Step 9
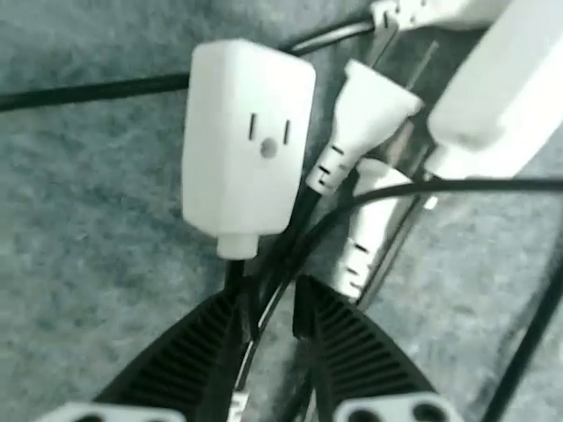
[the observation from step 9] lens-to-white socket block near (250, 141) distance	10.1 cm
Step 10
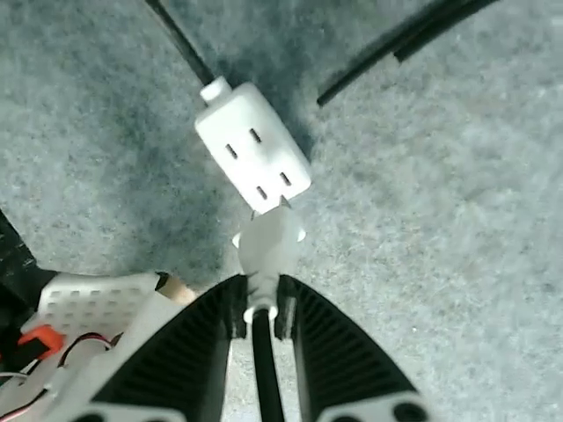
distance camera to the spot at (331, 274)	21.0 cm
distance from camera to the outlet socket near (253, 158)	16.4 cm
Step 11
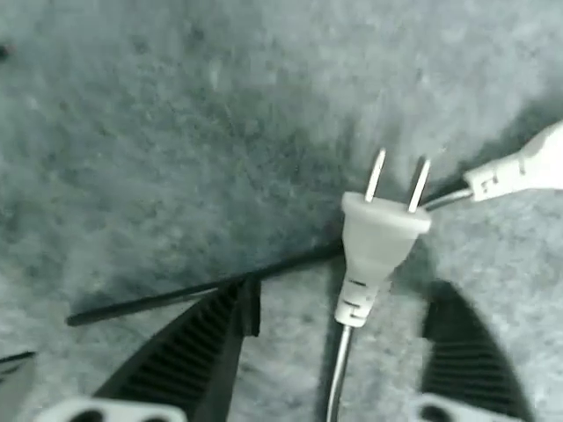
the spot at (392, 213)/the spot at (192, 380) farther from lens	The spot at (392, 213)
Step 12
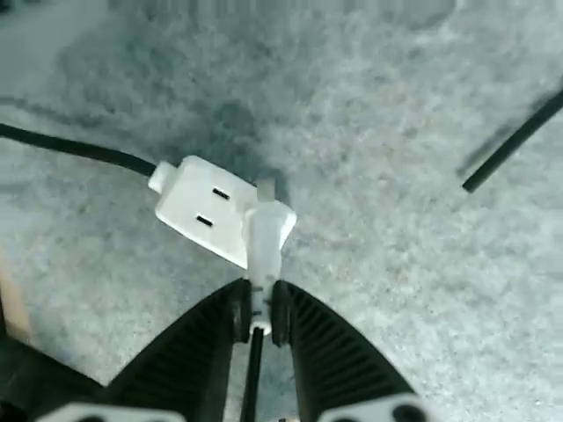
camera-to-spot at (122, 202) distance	16.8 cm
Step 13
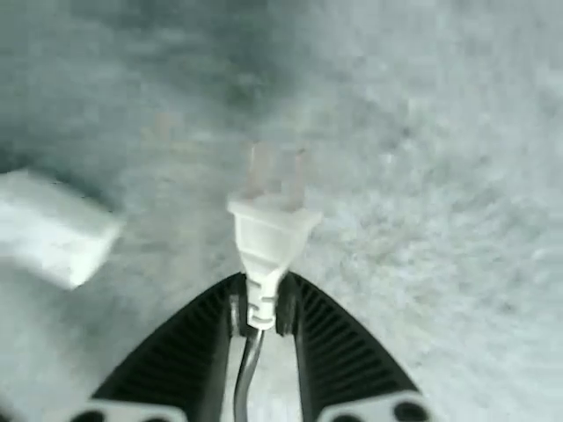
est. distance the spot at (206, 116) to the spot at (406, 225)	9.7 cm
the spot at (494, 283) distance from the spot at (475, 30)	11.2 cm
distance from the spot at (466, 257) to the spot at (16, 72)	20.1 cm
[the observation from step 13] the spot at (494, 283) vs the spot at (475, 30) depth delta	4.6 cm
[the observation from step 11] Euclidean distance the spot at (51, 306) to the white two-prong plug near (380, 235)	10.5 cm
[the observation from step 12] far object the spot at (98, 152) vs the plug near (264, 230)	The spot at (98, 152)
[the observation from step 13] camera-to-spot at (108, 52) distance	14.6 cm
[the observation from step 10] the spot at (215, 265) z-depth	21.0 cm
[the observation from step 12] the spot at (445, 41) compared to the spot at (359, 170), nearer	The spot at (445, 41)
